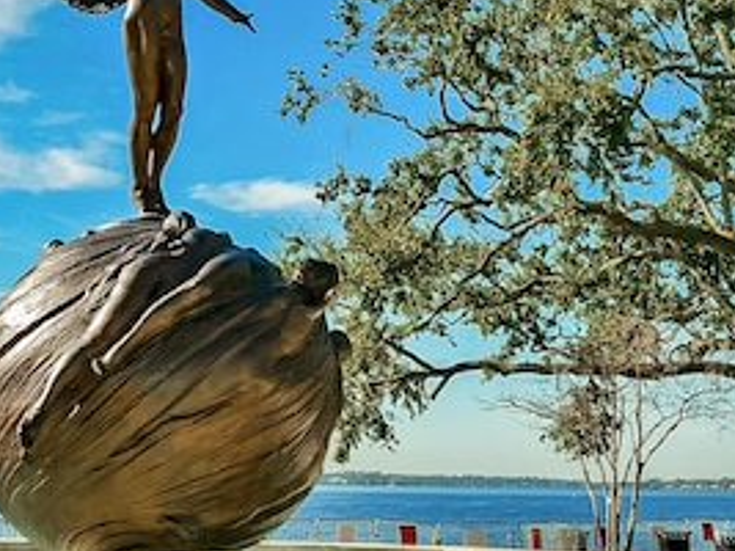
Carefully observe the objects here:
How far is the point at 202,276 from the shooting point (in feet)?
26.1

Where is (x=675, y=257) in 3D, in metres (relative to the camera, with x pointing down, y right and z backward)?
(-0.39, 6.52, -28.33)

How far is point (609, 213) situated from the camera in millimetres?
26285

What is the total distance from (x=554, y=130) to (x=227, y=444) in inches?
701

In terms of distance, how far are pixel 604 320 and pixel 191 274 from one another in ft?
69.7

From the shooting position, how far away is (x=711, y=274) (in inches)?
1113

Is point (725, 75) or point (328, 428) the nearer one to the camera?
point (328, 428)

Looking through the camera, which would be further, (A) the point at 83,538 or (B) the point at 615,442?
(B) the point at 615,442

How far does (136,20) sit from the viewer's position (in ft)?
31.1

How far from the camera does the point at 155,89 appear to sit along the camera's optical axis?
9.59 metres

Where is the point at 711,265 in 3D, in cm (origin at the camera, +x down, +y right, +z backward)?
(-22, 725, -2832)

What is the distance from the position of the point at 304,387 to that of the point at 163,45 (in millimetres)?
3015

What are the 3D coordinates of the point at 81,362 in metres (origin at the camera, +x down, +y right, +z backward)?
(0.54, -1.76, -7.65)

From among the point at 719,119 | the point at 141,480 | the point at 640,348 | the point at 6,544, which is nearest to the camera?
the point at 141,480

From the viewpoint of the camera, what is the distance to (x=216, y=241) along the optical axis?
8.57m

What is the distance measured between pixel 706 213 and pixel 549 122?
4999mm

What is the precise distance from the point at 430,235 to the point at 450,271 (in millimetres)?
948

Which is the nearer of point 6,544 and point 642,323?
point 6,544

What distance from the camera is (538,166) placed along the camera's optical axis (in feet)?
82.3

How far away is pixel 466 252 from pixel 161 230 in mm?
19955

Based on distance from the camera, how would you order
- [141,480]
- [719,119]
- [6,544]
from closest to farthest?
1. [141,480]
2. [6,544]
3. [719,119]

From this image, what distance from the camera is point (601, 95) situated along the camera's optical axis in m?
24.6

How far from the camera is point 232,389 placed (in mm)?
7933
